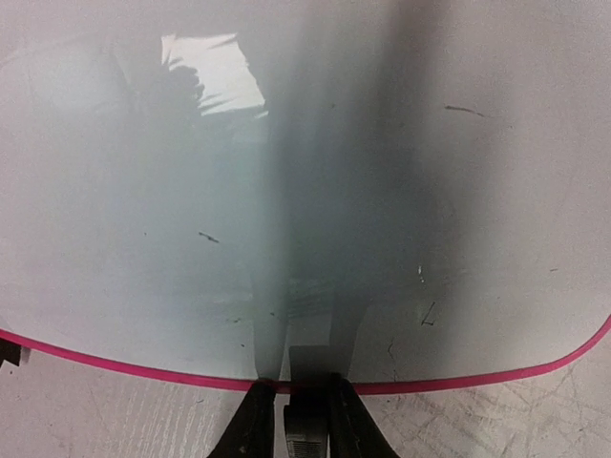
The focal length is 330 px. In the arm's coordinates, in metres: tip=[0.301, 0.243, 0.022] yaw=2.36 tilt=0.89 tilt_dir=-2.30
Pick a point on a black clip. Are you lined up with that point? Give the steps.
Black clip: at (310, 429)
Going straight down, the gripper lands at: (305, 394)
Error right in the picture ≈ 0.002 m
Error up in the picture ≈ -0.012 m
Picture right, in the arm's axes = (cos(yaw), sin(yaw)) = (cos(2.36), sin(2.36)) = (-0.710, 0.704)
Picture up, in the arm's axes = (-sin(yaw), cos(yaw)) = (-0.704, -0.710)
Move = error right * picture right + error up * picture up = 0.002 * (-0.710, 0.704) + (-0.012) * (-0.704, -0.710) = (0.007, 0.010) m
New position = tip + move = (0.301, 0.243) + (0.007, 0.010) = (0.308, 0.253) m
Length of the move = sqrt(0.007^2 + 0.010^2) = 0.012 m
Lined up (within 0.02 m)? 0.012 < 0.02, so yes
